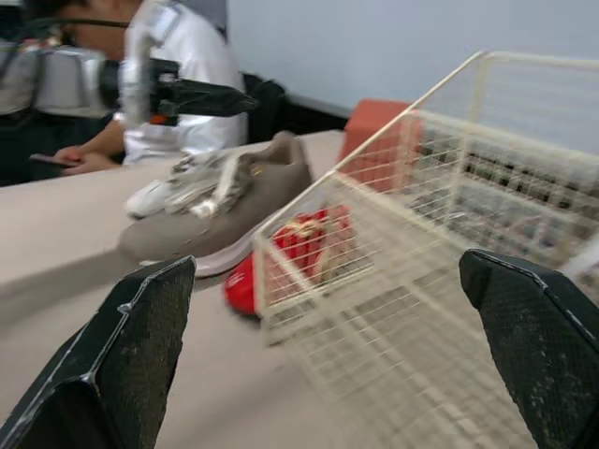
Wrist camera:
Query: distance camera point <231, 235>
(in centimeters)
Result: 36.3 cm
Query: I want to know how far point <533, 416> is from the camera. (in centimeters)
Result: 7.2 cm
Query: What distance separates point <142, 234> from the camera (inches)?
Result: 14.2 in
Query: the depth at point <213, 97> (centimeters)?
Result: 34.0 cm
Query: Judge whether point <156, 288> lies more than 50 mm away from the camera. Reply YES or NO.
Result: YES
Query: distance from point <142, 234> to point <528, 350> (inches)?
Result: 13.9 in
